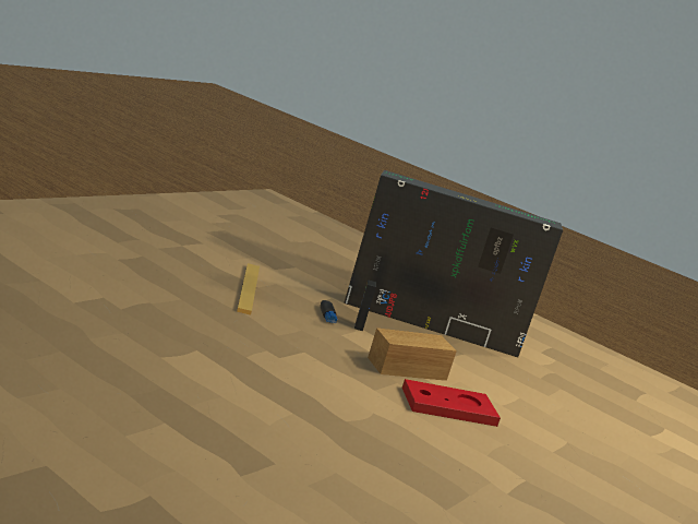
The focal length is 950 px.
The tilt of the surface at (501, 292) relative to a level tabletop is 90°.
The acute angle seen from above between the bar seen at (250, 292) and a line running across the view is 88°.
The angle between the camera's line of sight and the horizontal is 17°.
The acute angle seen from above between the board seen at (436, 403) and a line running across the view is 9°.
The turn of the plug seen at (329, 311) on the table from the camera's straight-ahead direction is 15°.
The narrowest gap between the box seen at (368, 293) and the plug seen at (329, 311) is 2 centimeters.
